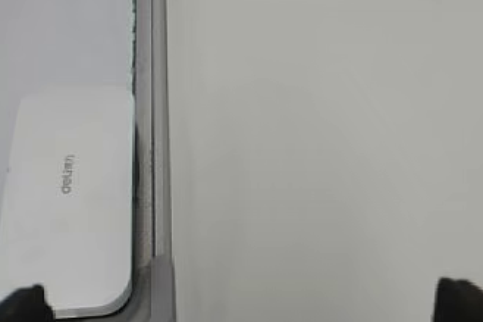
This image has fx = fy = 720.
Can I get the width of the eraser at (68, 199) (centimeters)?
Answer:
5.9 centimeters.
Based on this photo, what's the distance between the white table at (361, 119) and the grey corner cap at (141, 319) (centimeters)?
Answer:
17.2 centimeters.
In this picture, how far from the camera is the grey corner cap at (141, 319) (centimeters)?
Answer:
32.9 centimeters.
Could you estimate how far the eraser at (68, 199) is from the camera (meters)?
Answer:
0.336 meters.
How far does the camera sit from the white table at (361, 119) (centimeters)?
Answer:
41.1 centimeters.
